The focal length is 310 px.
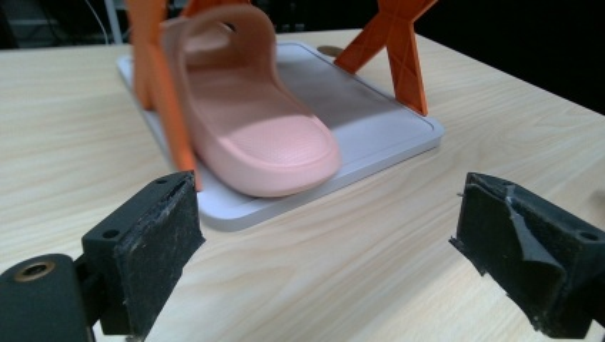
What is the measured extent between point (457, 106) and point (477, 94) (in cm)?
6.2

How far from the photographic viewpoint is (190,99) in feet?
0.723

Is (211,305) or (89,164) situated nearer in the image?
(211,305)

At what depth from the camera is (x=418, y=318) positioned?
0.165 meters

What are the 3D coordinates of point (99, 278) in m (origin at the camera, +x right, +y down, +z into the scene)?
(-0.040, 0.021, 0.061)

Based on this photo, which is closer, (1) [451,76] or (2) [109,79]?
(2) [109,79]

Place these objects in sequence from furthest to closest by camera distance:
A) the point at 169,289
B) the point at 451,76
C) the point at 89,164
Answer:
the point at 451,76 > the point at 89,164 > the point at 169,289

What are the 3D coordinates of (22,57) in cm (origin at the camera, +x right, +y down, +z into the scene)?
(-29.1, -11.8, 31.9)

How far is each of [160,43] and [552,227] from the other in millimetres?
195

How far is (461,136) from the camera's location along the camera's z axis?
32.3cm

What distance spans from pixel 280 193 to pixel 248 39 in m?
0.177

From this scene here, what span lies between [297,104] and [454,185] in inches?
5.74

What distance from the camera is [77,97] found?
0.913ft

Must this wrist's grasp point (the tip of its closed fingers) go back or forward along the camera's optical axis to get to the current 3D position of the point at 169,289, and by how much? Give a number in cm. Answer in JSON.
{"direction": "back", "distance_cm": 3.6}

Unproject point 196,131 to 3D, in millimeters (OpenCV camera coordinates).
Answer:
(-71, -26, 207)

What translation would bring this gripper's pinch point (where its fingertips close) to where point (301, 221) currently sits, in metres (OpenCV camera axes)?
(-0.010, 0.026, 0.091)

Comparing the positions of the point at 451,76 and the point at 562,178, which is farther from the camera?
the point at 451,76

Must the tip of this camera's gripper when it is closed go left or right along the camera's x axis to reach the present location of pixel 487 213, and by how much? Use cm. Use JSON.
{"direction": "right", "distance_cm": 4.0}

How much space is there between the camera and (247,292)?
16.3 cm

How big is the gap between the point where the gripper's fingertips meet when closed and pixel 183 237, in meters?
0.052

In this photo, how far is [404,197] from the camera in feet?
0.775

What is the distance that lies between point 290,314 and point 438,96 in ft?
1.122

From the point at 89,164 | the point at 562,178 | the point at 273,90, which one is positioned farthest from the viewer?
the point at 562,178

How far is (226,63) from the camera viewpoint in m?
0.305

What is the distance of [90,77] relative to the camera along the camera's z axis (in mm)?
309

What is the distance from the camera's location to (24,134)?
231 mm
